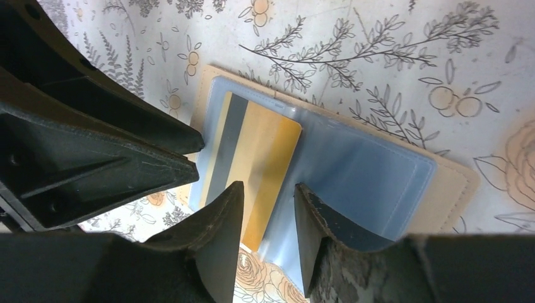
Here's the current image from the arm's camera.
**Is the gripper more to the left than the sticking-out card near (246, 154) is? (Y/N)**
N

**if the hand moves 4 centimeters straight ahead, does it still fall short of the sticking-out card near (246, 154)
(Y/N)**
N

